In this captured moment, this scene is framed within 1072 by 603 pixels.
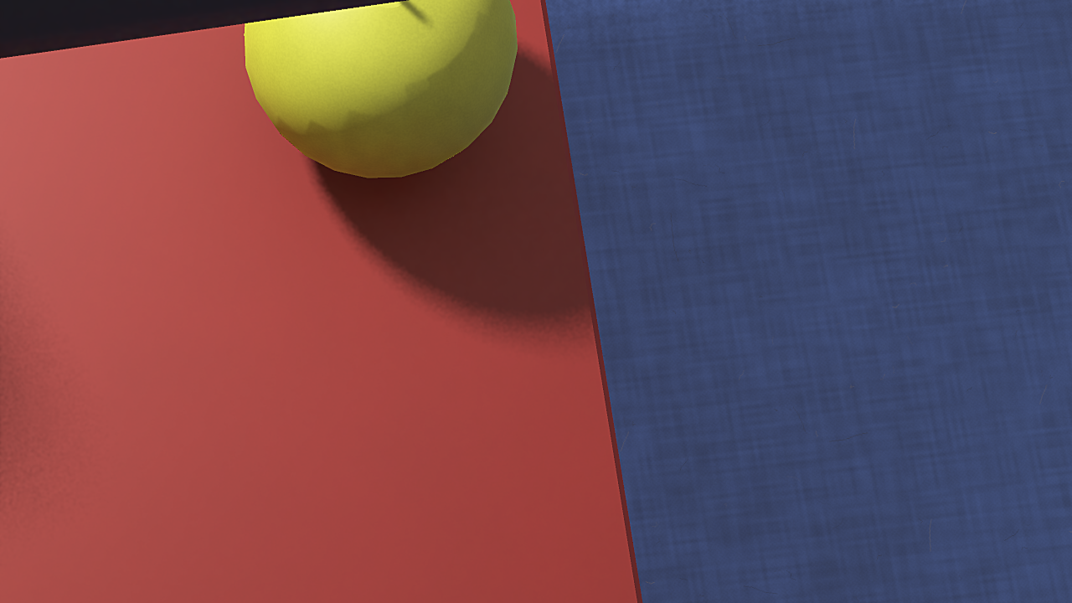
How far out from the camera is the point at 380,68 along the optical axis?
3.425 ft

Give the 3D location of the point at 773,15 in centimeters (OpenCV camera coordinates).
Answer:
(13.3, -16.1, 198.3)

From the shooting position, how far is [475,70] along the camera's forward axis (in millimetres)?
1056

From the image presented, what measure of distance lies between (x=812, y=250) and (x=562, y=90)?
0.540 feet

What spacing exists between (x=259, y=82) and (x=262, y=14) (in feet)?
1.680

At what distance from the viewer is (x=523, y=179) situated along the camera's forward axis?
1.115 metres

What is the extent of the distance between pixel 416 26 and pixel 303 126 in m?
0.048

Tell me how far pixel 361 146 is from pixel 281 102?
0.090ft

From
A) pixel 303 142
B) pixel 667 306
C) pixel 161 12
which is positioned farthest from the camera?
pixel 667 306

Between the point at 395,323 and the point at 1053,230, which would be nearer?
the point at 395,323

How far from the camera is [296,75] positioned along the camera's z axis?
1.051 metres

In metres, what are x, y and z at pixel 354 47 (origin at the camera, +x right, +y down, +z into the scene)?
(-0.054, -0.075, 1.044)

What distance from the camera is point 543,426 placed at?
1.088 meters

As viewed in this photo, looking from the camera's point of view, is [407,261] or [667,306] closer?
[407,261]

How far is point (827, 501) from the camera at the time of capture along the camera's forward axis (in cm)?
189.1

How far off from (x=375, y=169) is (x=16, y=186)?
0.379 ft

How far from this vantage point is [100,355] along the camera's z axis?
3.546 ft

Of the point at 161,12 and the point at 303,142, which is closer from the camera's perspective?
the point at 161,12

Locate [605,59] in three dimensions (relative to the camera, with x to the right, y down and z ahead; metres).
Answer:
(0.039, -0.135, 1.963)

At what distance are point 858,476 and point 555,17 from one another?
0.308 metres

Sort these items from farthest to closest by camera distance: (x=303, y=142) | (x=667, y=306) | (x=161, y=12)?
(x=667, y=306) → (x=303, y=142) → (x=161, y=12)

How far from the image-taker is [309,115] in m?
1.055

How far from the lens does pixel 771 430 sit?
1901 mm
